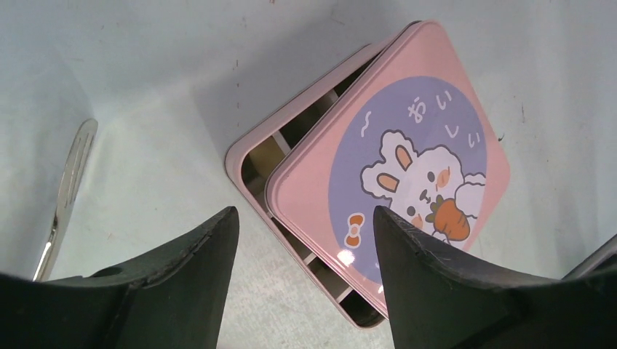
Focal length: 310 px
Prompt: How far is the tin lid from the end effector fingertips? Report lengths in metres. Tell me briefly.
Response: The distance separating the tin lid from the fingertips is 0.111 metres.

